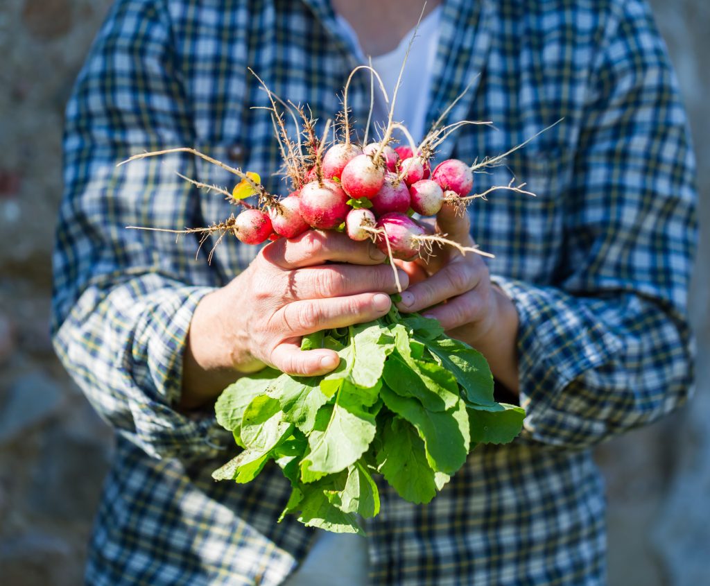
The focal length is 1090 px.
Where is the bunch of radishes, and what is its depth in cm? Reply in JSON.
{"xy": [351, 184], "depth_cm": 72.0}
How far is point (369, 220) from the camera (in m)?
0.718
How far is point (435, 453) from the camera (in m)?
0.719
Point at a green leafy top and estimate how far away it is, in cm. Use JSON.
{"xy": [366, 419], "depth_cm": 71.9}
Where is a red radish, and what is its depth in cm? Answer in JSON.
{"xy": [324, 204], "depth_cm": 72.2}
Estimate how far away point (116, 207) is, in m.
0.936
